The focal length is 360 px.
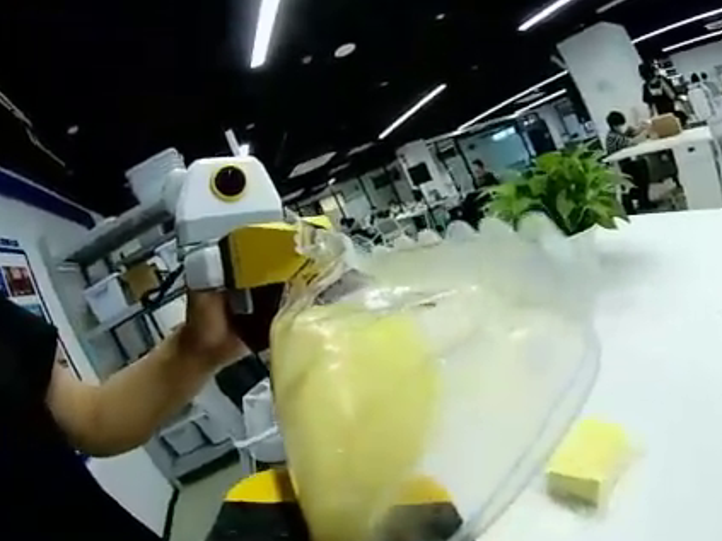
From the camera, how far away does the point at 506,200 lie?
79.0 centimetres

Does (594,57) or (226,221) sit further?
(594,57)

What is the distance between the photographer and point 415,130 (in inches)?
213.86

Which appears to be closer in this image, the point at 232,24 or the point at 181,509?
the point at 181,509

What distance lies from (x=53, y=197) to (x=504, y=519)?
3.659 meters

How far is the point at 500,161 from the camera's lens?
5.265 metres

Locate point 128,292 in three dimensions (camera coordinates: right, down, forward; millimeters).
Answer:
(-1489, 110, 1972)

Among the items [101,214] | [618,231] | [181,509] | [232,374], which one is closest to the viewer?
[618,231]

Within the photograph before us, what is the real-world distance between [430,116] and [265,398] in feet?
17.408

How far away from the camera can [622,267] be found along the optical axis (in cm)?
71.8

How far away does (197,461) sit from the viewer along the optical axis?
79.96 inches

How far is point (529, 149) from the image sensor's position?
16.915 ft

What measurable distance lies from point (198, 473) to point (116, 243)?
71.38 inches

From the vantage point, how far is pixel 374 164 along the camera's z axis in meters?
5.406

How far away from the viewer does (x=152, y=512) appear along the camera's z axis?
1.471 m

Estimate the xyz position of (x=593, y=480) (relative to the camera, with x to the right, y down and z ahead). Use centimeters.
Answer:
(23.5, 19.8, 25.5)

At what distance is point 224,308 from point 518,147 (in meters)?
5.939
